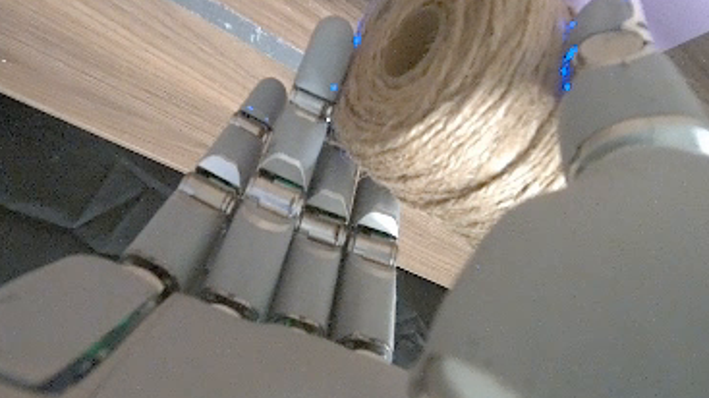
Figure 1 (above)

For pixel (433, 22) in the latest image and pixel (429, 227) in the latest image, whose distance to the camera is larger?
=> Pixel (429, 227) in the latest image is farther.
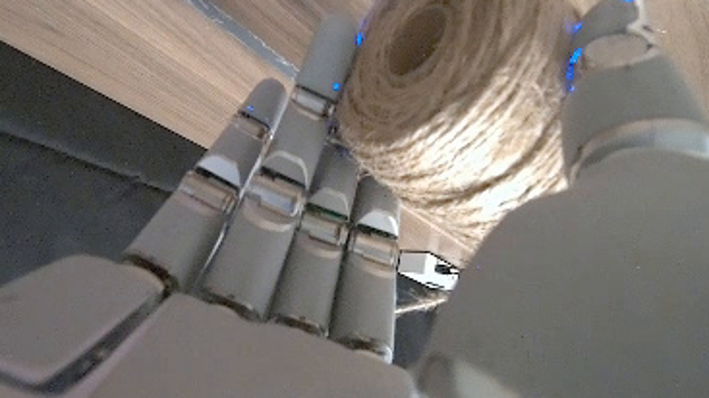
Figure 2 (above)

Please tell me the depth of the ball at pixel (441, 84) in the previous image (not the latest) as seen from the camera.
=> Close to 99 mm.
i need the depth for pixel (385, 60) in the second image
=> Its depth is about 121 mm.
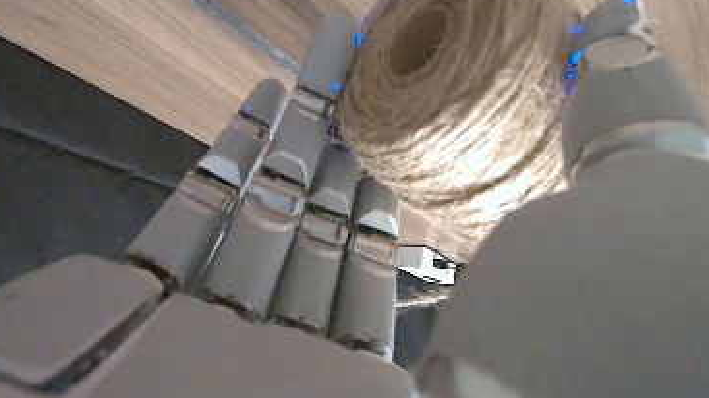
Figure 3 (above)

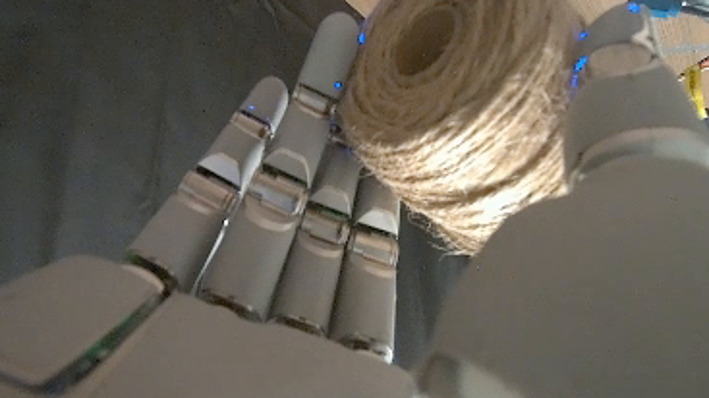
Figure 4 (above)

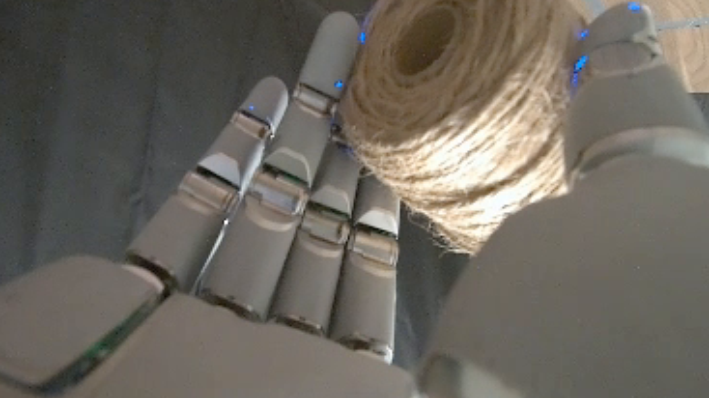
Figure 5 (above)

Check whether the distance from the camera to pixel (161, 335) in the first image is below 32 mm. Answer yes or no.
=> No
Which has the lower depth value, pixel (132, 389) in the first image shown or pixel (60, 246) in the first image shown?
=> Pixel (132, 389) in the first image shown is in front.
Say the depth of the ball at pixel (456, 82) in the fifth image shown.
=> Estimated at 105 mm.
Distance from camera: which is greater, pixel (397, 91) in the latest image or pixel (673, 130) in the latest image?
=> The farther one is pixel (397, 91) in the latest image.
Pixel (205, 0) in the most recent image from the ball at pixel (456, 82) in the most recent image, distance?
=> 449 mm
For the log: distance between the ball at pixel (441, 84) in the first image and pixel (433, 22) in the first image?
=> It comes to 22 mm.
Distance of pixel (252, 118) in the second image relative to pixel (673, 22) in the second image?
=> Estimated: 270 mm.
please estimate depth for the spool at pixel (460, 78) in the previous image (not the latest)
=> That's 104 mm.
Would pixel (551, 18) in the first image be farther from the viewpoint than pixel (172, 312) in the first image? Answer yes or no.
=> Yes
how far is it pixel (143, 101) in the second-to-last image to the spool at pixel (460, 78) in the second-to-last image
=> Approximately 454 mm.
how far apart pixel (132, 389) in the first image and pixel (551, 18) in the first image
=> Roughly 107 mm.
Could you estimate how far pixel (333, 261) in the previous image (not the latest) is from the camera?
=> Maybe 118 mm.
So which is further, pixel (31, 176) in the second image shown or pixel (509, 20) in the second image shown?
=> It would be pixel (31, 176) in the second image shown.
